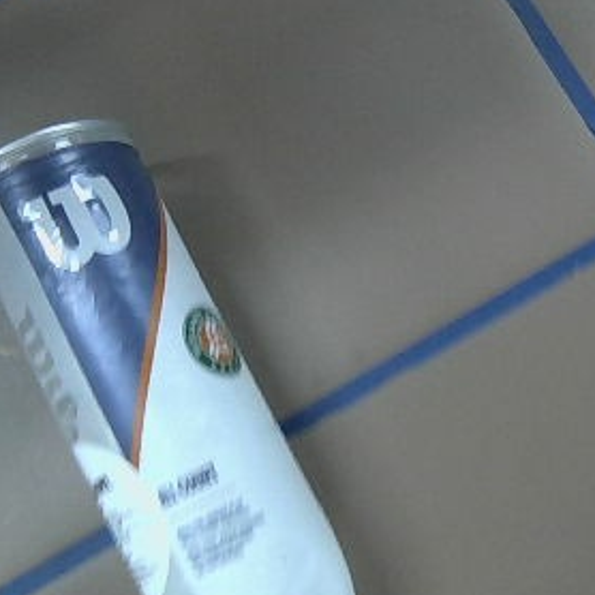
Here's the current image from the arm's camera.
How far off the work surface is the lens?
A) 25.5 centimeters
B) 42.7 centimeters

B

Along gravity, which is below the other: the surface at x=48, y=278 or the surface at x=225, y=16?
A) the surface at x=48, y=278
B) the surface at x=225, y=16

B

